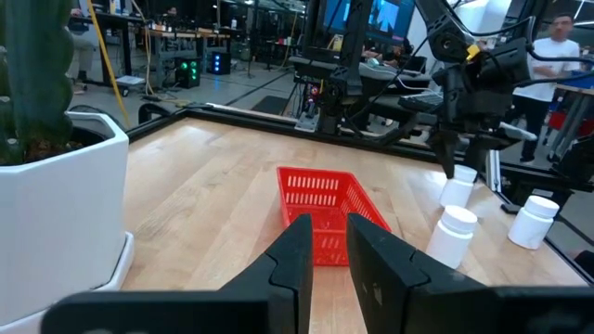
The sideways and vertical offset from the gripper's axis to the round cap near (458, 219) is 17.1 cm right and 11.4 cm down.
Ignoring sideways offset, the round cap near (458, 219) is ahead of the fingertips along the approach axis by 20.5 cm.
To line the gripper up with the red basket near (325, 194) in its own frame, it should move 2.6 cm right and 12.5 cm down.
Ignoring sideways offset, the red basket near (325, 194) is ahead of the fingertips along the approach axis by 29.7 cm.
